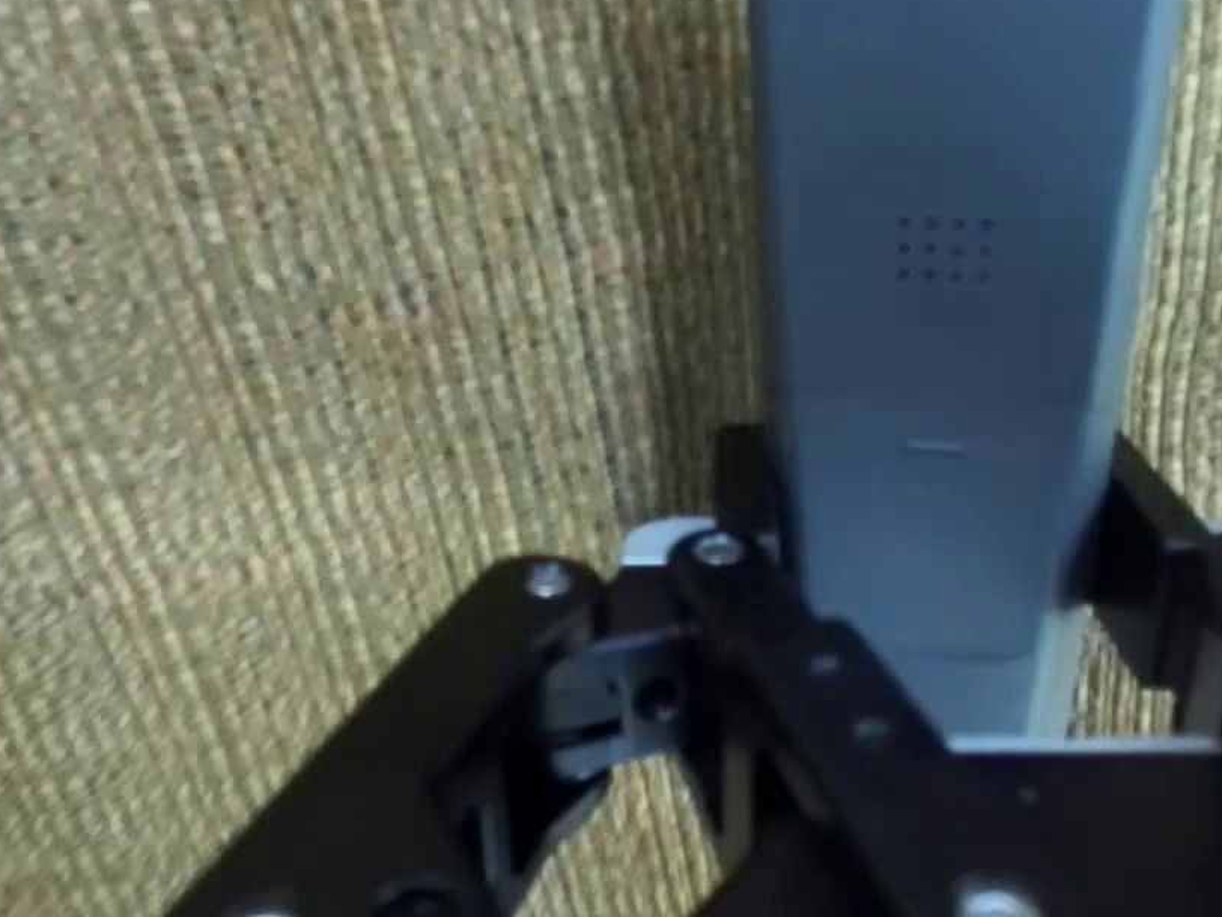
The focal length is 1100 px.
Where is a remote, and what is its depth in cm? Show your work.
Location: (936, 240)
Endpoints: (766, 304), (1137, 293)
Size in the image = √((1137 - 766)² + (304 - 293)²) = 371 px
Actual size ≈ 4.1 cm
Distance = focal length × actual size / size in the image = 1100 × 4.1 / 371 = 12.2 cm
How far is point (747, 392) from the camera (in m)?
0.151
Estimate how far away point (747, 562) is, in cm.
12.4
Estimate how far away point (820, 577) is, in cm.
14.6
